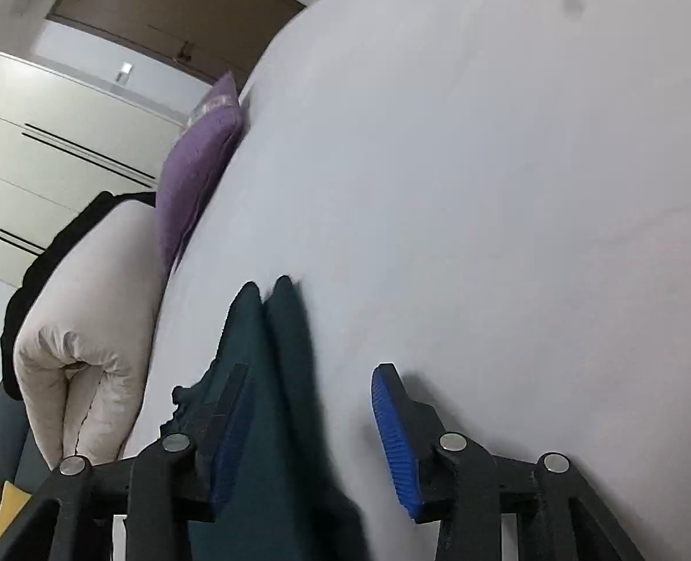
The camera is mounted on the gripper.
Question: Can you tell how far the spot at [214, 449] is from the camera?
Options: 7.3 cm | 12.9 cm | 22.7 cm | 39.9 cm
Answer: 7.3 cm

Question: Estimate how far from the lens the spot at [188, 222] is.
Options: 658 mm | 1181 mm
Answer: 658 mm

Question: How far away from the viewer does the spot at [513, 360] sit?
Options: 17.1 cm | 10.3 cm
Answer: 10.3 cm

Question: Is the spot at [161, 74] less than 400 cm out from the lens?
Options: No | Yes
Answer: Yes

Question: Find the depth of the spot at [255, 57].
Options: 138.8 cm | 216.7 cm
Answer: 216.7 cm

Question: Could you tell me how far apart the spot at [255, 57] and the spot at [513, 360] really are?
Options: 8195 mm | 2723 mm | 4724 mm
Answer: 2723 mm

